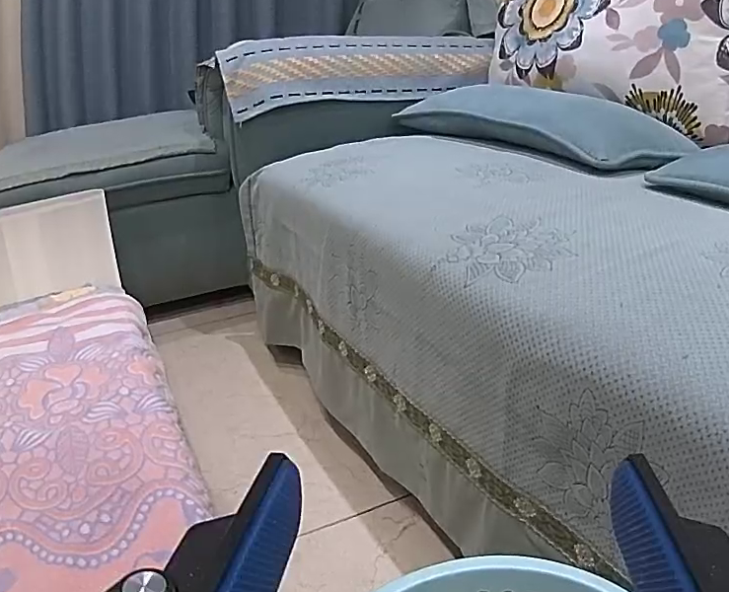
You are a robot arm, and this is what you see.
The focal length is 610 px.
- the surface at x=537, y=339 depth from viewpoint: 51 centimetres.
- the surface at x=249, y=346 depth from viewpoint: 137 centimetres.
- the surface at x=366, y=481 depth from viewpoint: 92 centimetres.
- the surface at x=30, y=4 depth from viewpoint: 191 centimetres.
